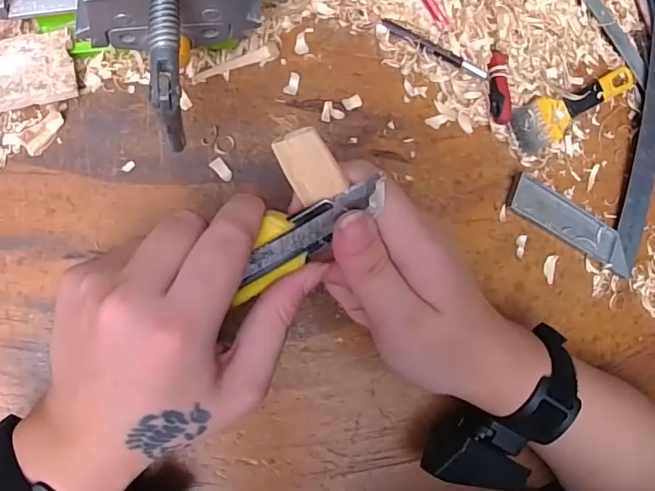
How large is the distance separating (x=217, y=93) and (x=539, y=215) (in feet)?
0.751

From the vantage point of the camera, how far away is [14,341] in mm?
263

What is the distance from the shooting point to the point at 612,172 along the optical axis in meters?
0.371

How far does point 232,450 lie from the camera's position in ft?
0.943

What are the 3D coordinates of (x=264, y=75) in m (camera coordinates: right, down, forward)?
(-0.038, -0.106, 0.314)

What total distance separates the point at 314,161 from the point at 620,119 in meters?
0.312

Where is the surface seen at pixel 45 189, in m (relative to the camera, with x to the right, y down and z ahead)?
(-0.166, -0.030, 0.278)

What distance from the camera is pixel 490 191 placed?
0.342 m

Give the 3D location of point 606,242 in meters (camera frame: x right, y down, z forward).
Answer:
(0.208, 0.003, 0.353)

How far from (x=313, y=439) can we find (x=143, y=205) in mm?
170

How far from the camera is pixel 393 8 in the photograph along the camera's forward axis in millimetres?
336

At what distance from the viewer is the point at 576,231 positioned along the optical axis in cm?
34.5

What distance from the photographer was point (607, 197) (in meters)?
0.367

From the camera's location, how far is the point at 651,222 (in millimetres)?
377

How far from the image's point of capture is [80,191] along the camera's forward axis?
0.930 feet

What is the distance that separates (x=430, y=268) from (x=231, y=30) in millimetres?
150
